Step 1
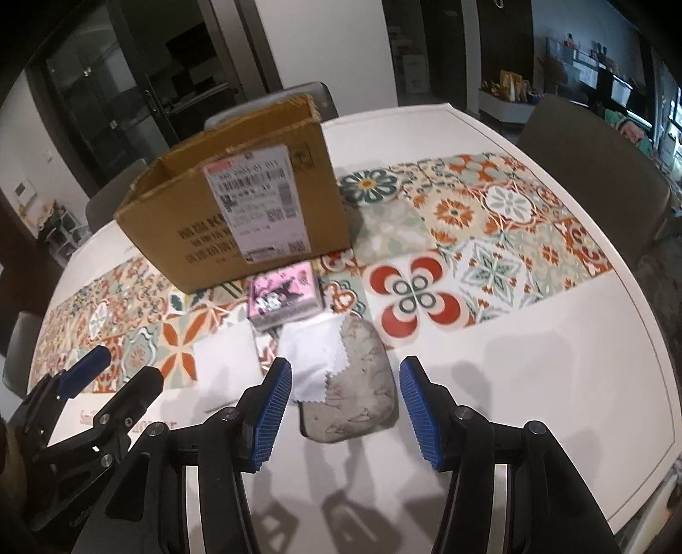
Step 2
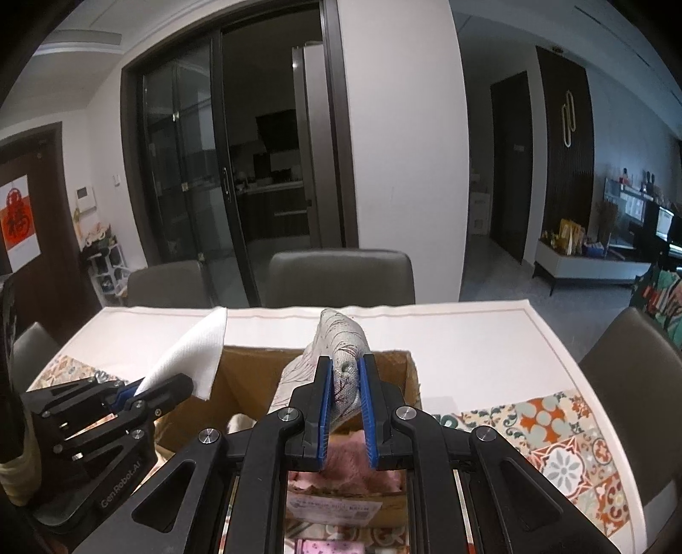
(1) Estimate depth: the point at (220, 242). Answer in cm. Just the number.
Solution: 156
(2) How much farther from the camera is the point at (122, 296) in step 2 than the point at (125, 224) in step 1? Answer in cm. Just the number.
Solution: 121
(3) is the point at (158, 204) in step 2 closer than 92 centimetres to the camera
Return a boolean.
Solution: false
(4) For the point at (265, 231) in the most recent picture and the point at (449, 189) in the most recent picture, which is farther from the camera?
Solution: point at (265, 231) in the most recent picture
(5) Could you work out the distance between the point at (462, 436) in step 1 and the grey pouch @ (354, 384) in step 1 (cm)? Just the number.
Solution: 13
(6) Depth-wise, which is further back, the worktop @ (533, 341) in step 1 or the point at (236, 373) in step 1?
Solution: point at (236, 373) in step 1
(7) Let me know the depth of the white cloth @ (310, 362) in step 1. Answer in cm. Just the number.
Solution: 21
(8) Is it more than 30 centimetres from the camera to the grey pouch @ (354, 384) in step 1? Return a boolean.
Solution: false
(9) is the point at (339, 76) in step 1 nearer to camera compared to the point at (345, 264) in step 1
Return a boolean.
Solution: false
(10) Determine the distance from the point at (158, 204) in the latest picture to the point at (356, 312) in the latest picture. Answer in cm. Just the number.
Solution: 171
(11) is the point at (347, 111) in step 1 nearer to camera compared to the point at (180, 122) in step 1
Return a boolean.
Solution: true
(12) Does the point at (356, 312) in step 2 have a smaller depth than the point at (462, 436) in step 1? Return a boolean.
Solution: false
